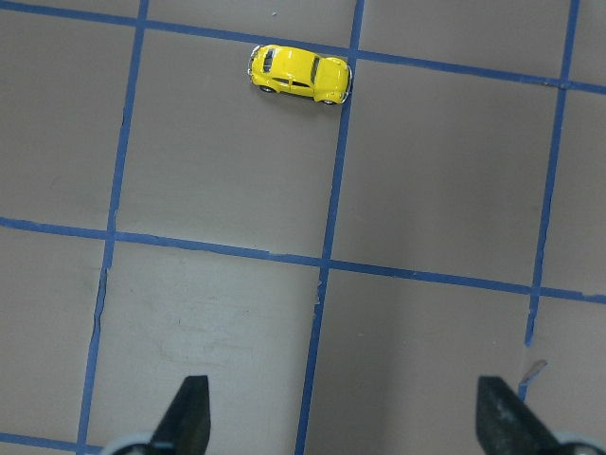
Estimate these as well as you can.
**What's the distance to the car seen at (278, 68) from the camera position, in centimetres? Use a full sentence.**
The car seen at (278, 68) has a depth from the camera of 45.6 centimetres.

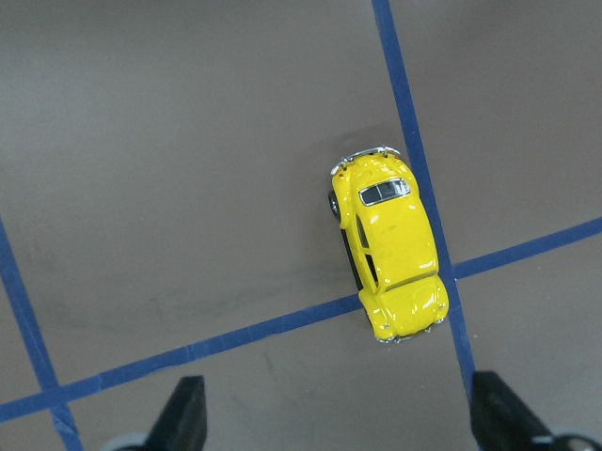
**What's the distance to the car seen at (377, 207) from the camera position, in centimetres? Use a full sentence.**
The car seen at (377, 207) has a depth from the camera of 22.7 centimetres.

